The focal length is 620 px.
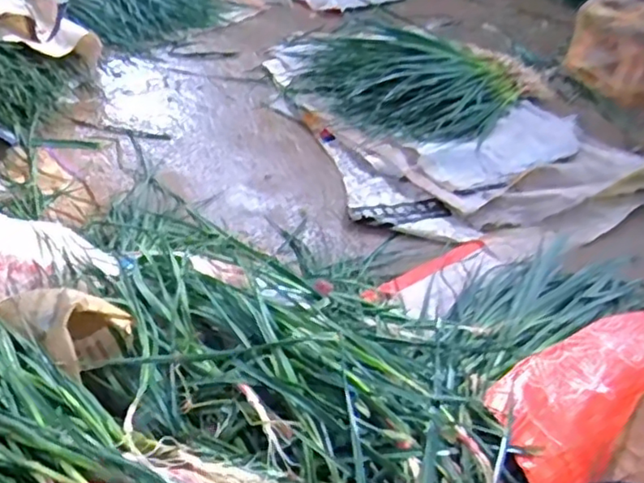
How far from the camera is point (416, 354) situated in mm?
718

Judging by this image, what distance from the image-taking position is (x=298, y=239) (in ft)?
3.877

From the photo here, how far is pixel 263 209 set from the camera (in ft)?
4.029

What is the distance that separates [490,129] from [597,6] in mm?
509

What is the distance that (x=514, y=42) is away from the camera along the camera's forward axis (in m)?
2.027

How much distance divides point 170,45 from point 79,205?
2.427 ft

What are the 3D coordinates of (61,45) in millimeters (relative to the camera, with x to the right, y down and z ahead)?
(-651, -488, 1492)

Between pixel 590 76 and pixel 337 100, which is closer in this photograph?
pixel 337 100

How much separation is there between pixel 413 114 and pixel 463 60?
0.328 m

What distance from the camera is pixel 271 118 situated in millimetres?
1485

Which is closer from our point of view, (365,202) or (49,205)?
(49,205)

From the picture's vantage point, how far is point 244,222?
1.199 meters

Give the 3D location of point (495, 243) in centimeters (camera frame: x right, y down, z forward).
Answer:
(33.7, 0.4, 122.8)

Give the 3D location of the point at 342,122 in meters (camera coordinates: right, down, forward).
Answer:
(0.048, -0.281, 1.454)

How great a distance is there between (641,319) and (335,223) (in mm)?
552

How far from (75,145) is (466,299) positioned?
2.879 feet

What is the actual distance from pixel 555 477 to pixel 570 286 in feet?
1.321

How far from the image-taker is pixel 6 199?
1086mm

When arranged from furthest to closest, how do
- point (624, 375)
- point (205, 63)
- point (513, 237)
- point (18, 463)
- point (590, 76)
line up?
point (590, 76), point (205, 63), point (513, 237), point (624, 375), point (18, 463)

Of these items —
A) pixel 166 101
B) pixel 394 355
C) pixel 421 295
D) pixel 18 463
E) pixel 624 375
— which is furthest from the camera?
pixel 166 101

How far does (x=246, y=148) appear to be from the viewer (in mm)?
1360

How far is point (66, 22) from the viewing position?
153.3 centimetres

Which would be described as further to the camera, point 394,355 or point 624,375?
point 624,375
